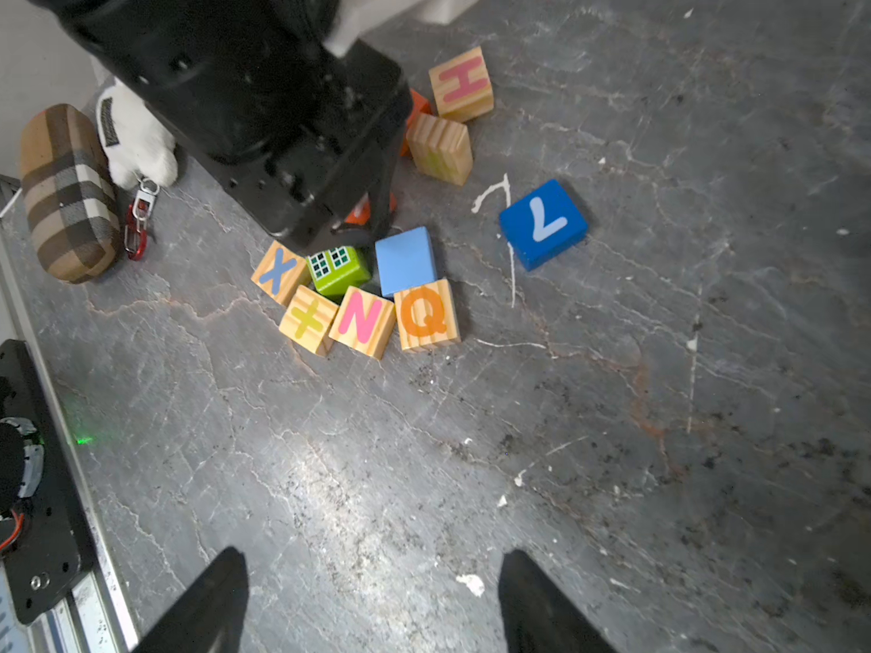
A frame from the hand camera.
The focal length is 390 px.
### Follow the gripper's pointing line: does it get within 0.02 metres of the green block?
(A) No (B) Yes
(A)

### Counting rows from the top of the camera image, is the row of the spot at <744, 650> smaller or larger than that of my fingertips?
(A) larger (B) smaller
(A)

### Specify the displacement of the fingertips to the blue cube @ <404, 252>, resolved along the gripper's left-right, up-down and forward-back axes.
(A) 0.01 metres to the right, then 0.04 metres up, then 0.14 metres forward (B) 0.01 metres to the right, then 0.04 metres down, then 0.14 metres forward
(A)

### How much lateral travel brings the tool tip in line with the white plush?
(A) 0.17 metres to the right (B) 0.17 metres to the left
(B)

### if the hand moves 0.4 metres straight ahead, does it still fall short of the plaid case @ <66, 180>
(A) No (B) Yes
(A)

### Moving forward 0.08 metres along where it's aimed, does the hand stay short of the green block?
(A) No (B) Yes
(B)

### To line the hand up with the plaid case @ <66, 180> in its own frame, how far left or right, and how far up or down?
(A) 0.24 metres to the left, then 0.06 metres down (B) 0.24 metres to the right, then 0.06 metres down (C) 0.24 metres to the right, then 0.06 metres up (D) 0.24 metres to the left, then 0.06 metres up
(D)

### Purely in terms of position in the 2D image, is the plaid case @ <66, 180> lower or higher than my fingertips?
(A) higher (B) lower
(A)

